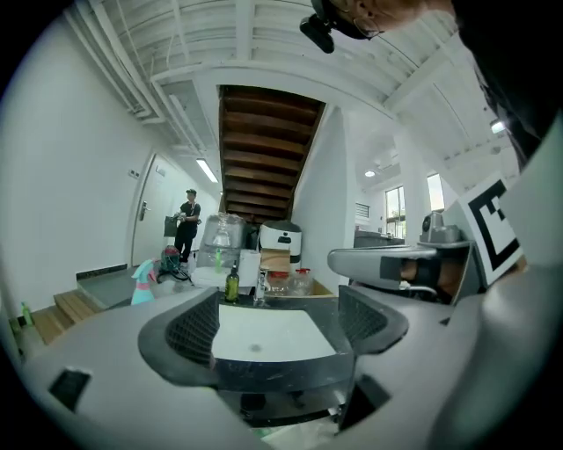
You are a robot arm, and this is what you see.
As seen in the photo, which lies farther from the camera: pixel (211, 175) or pixel (236, 105)?
Pixel (211, 175) is the more distant one.
How much is the distance from pixel (289, 278) to pixel (233, 315)?
They're about 3.0 feet apart.
How far is pixel (353, 181) to pixel (245, 315)?
It comes to 4.0 feet.
What distance separates pixel (289, 278) from the camera?
Roughly 4.3 feet.
Farther one, pixel (245, 315) or pixel (353, 181)?
Pixel (353, 181) is further.
How far back from the lens is pixel (233, 315)?
Its depth is about 1.5 feet.
